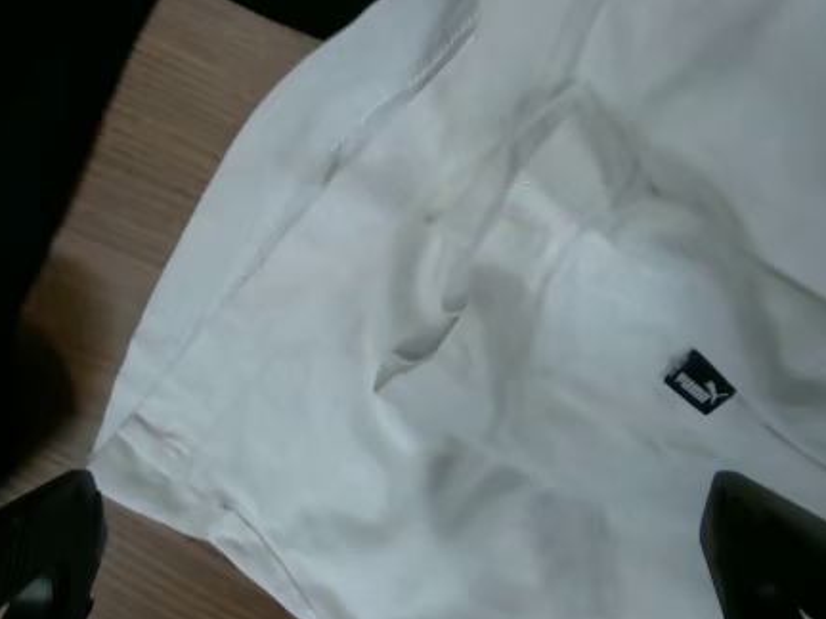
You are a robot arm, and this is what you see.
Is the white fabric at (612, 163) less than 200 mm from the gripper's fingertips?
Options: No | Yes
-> Yes
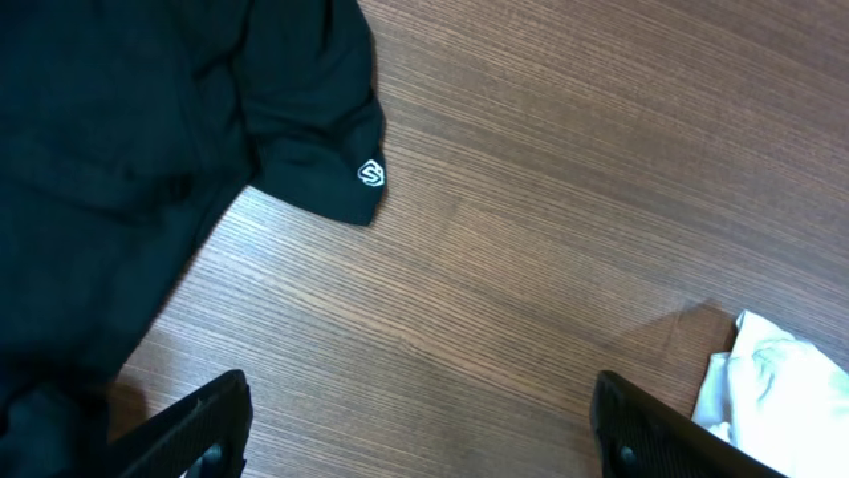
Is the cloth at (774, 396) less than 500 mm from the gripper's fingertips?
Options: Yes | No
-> Yes
